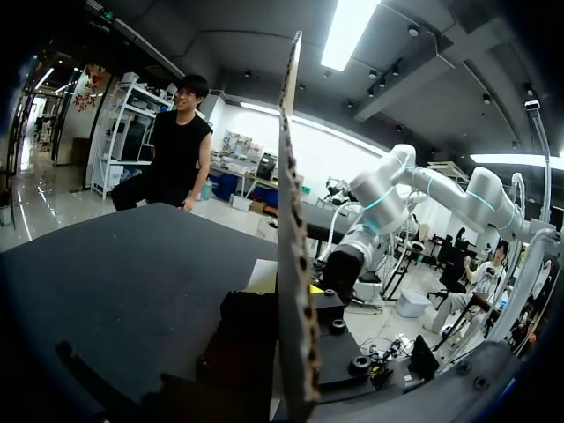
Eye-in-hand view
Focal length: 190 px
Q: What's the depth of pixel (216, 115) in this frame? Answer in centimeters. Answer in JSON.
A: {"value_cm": 444.4}
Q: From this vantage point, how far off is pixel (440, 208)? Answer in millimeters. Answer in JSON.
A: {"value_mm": 4594}
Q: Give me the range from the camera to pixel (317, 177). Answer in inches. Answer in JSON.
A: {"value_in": 193.5}
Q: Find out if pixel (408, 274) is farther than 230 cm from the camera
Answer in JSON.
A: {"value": true}
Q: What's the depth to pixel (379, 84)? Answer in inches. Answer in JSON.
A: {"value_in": 97.8}
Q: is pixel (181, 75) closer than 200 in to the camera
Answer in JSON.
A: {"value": true}
